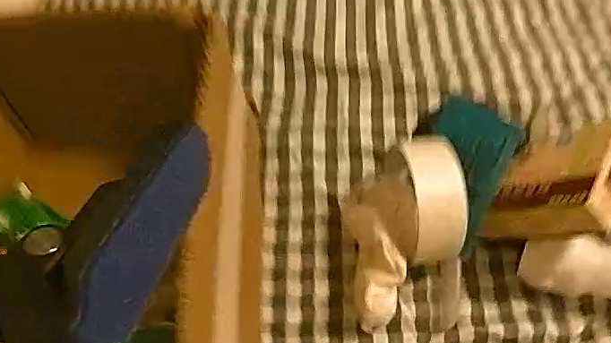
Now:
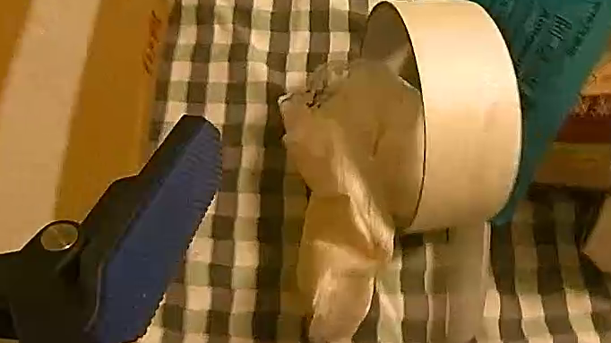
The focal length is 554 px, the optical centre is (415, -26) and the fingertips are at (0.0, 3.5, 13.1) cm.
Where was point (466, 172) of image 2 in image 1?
[439, 227]
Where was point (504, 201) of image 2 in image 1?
[463, 243]
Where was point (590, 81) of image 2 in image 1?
[506, 177]
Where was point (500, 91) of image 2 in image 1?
[455, 188]
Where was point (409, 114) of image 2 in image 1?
[411, 200]
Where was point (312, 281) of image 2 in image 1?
[363, 294]
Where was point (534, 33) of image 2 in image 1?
[475, 154]
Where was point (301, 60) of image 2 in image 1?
[346, 176]
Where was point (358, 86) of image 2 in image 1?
[384, 186]
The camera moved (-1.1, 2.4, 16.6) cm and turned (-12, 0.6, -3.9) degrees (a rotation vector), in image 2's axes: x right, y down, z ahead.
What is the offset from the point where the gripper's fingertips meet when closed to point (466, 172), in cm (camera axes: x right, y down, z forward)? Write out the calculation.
Match in image 1: (439, 227)
Lens distortion: too large to triangulate
Depth ≈ 15.0 cm
Right of the camera ≈ 1.4 cm
Down from the camera ≈ 5.6 cm
From the fingertips = (right, down, depth) - fingertips = (1.4, 5.6, 15.0) - (0.0, 3.5, 13.1) = (1.4, 2.1, 1.9) cm
Would closing now pinch that exact spot? no
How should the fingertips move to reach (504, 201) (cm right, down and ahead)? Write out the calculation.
Match in image 1: (463, 243)
Lens distortion: too large to triangulate
Depth ≈ 16.2 cm
Right of the camera ≈ 2.8 cm
Down from the camera ≈ 7.1 cm
From the fingertips = (right, down, depth) - fingertips = (2.8, 7.1, 16.2) - (0.0, 3.5, 13.1) = (2.8, 3.6, 3.1) cm
Would closing now pinch that exact spot? no
